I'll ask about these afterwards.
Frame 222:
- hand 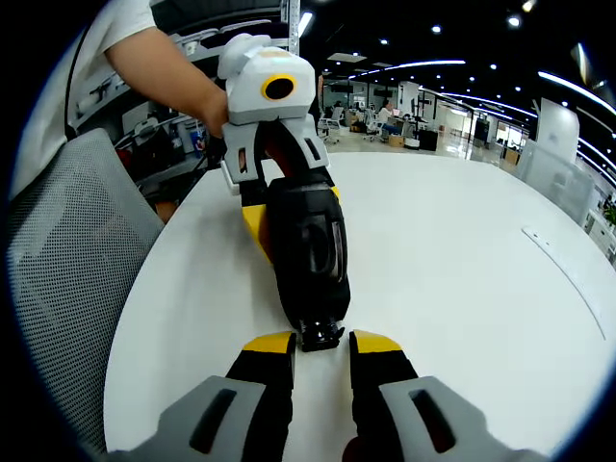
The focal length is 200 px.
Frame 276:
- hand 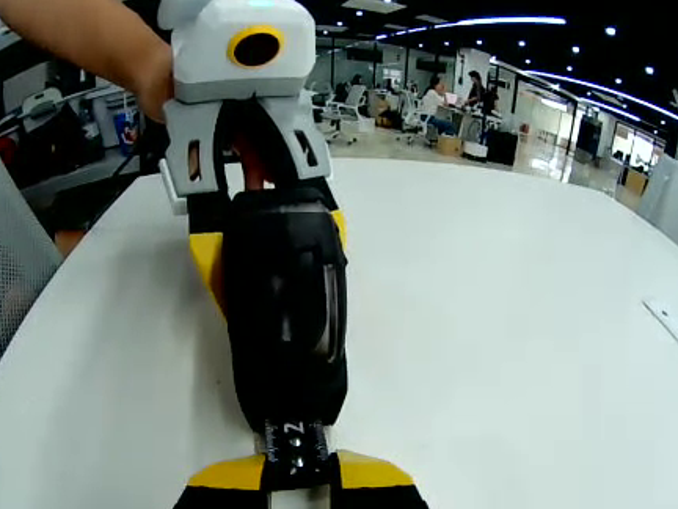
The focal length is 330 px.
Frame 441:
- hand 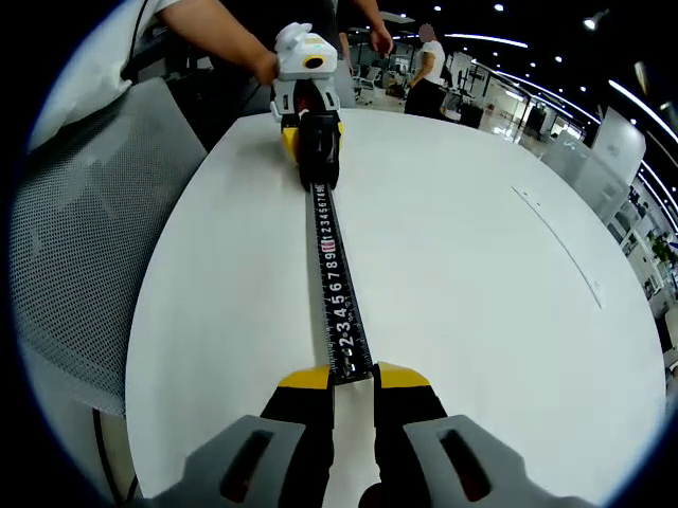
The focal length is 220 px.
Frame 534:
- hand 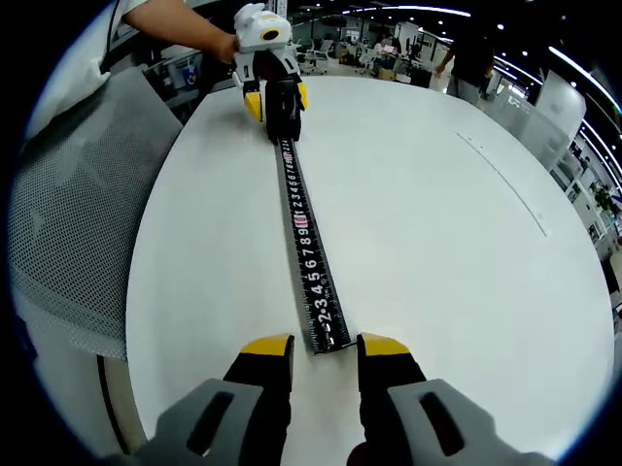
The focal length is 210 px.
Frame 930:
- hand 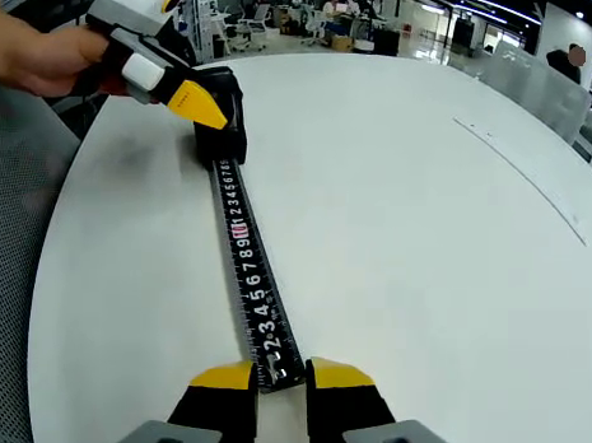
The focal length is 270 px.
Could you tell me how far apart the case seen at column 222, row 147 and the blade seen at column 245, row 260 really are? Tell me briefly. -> My estimate is 4.6 inches.
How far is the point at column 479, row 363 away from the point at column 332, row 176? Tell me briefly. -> Somewhere around 7.7 inches.
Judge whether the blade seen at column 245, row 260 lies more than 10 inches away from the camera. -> no
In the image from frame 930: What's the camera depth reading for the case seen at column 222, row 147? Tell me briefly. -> About 8.9 inches from the camera.
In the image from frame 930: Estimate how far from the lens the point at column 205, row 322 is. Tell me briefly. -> The camera is 5.7 inches from the point at column 205, row 322.
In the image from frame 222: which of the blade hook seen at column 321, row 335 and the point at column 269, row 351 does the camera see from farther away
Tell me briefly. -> The more distant is the blade hook seen at column 321, row 335.
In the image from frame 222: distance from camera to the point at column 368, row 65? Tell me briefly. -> I'd say 170.0 inches.
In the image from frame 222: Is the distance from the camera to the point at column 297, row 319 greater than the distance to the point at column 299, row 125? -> no
